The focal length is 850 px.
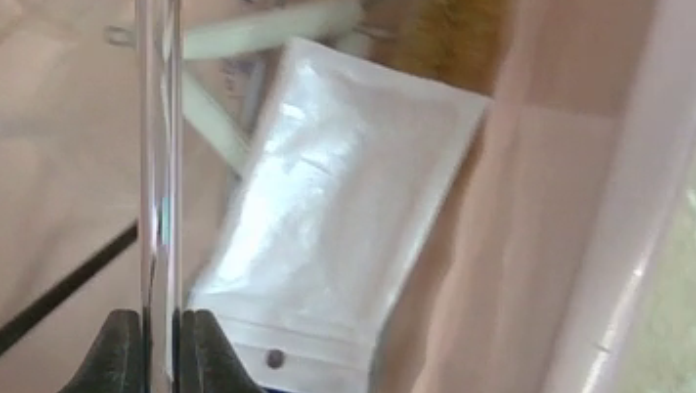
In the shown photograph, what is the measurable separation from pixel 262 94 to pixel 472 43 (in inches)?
2.40

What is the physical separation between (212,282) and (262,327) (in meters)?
0.020

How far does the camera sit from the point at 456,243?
25.3 cm

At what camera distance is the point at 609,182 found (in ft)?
0.459

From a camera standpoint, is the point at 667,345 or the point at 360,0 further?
the point at 667,345

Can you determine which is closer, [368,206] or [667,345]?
[368,206]

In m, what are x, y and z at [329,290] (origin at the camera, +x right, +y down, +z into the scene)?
(-0.006, 0.026, 0.242)

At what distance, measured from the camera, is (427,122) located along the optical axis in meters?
0.234

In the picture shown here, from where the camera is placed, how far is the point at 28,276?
29.2 cm

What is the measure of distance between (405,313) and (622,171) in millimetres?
134

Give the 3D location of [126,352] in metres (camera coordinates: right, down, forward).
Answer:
(-0.031, 0.022, 0.115)

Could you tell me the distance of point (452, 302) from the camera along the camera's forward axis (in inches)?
10.09

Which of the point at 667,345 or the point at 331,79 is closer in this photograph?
the point at 331,79

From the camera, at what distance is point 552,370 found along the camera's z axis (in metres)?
0.143

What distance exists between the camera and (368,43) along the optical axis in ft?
0.857

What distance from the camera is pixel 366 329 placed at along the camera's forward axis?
9.79 inches

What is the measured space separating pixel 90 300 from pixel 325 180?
11.1 centimetres
